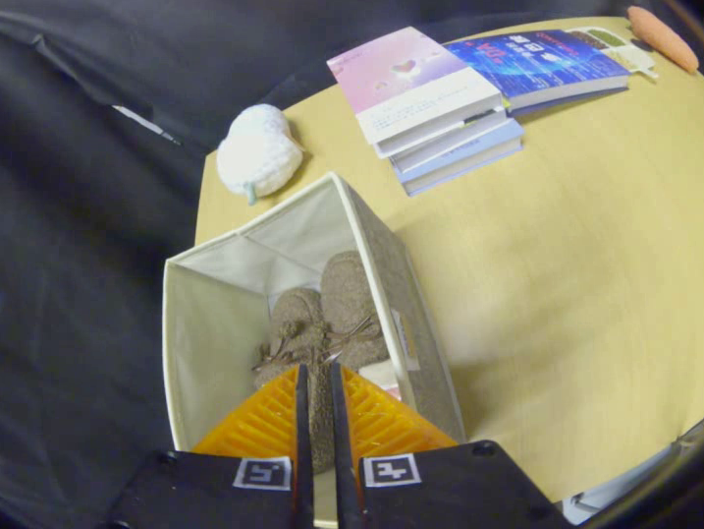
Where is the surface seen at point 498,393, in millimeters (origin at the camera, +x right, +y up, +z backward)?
(147, -146, -272)

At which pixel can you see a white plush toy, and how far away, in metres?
[257,150], 0.409 metres

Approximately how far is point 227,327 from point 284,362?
7.2 cm

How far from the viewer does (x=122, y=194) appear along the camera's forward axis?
0.538 metres

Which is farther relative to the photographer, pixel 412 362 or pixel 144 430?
pixel 144 430

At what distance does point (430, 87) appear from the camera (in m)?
0.307

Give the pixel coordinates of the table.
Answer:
(595, 298)

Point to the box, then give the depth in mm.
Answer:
[231,316], 323 mm

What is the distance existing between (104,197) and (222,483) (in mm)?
677

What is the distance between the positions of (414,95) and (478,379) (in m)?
0.350

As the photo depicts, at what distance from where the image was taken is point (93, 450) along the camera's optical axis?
315 millimetres

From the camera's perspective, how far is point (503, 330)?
0.292 m

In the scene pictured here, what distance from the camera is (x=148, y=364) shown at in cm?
48.4

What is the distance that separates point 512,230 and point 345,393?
28.4 centimetres

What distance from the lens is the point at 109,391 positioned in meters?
0.395

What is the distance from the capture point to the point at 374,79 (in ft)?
1.148

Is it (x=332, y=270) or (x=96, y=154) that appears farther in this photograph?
(x=96, y=154)

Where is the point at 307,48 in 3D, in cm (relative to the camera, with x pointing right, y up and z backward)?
(-8.1, 52.9, -53.9)

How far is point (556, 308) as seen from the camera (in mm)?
273

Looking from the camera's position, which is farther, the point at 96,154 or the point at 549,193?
the point at 96,154
